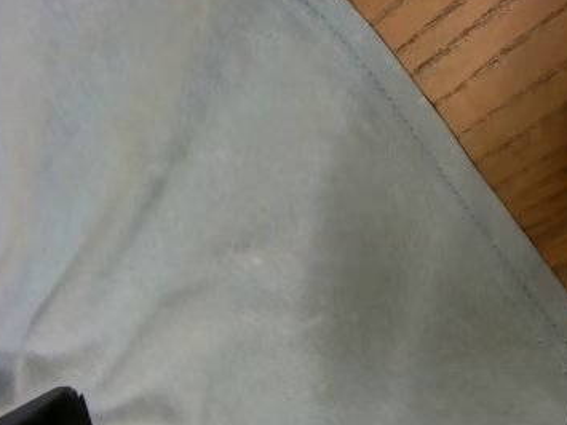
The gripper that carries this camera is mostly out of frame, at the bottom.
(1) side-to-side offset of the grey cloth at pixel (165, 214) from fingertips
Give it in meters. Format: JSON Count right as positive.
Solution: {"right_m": -0.063}
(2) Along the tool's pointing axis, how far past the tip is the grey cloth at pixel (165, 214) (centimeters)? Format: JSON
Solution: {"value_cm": 10.9}
